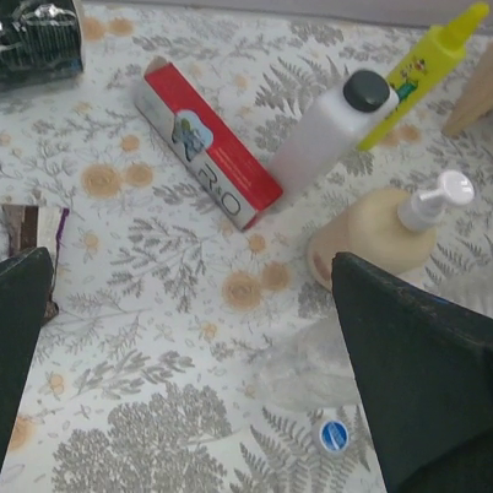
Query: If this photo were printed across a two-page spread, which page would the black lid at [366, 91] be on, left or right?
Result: right
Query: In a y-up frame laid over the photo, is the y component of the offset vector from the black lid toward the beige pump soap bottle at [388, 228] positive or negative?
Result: negative
